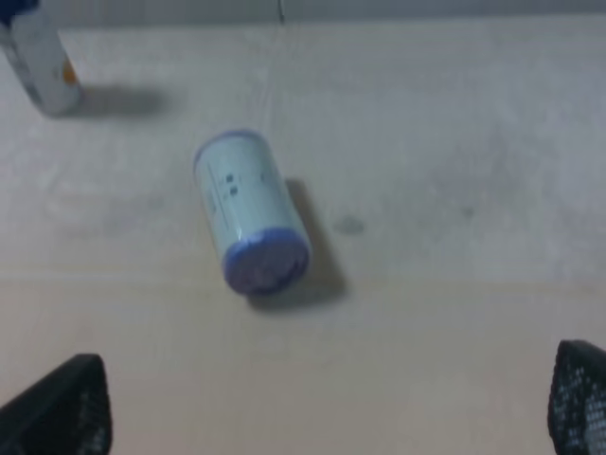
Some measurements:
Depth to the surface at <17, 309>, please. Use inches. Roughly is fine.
17
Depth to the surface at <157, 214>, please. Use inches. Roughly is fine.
20
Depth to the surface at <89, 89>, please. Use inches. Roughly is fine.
24
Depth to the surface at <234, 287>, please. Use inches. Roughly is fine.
17
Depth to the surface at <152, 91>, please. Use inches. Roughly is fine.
24
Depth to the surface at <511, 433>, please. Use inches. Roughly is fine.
14
